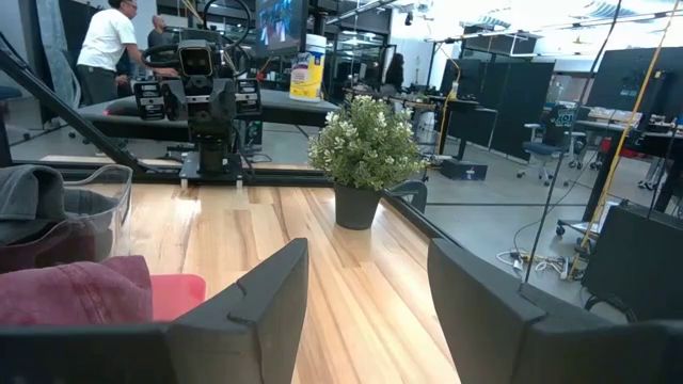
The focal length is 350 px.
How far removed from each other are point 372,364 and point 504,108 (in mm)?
4916

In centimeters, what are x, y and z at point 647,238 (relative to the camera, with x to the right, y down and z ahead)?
(153.5, 22.3, 170.3)

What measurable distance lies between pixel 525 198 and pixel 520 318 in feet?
13.673

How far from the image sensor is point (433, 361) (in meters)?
0.331

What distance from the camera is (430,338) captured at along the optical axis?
36.2 cm

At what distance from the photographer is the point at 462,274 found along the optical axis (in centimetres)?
8.2

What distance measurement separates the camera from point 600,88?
8.936 ft

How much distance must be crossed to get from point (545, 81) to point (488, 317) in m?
5.254

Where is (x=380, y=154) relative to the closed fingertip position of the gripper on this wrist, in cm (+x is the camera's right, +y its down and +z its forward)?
(5.1, -7.8, 41.2)

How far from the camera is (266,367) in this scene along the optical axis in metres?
0.062

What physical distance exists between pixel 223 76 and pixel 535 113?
4.818 meters

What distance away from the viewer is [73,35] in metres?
3.570

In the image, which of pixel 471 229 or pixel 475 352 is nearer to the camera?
pixel 475 352

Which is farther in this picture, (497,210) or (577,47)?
(577,47)

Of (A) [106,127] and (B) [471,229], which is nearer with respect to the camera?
(A) [106,127]

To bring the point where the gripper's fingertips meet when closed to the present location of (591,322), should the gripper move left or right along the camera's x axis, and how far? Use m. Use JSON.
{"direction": "right", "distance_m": 0.033}

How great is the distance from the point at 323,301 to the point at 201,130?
443mm

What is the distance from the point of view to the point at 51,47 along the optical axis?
3.477 meters

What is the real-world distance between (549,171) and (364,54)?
9.613 feet

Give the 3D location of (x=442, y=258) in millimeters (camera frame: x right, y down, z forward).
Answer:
(28, 18, 93)

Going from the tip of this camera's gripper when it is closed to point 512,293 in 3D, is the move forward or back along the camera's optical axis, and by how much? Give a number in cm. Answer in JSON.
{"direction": "back", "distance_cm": 4.0}

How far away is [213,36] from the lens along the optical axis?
1.882ft

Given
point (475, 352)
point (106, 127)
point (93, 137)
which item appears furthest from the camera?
point (106, 127)

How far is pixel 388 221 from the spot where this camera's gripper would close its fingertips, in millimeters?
559

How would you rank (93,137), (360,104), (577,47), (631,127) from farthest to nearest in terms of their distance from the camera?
1. (577,47)
2. (631,127)
3. (93,137)
4. (360,104)

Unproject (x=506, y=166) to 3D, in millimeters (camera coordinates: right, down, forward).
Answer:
(2455, -393, 5055)

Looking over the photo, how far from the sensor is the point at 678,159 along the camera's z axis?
2194mm
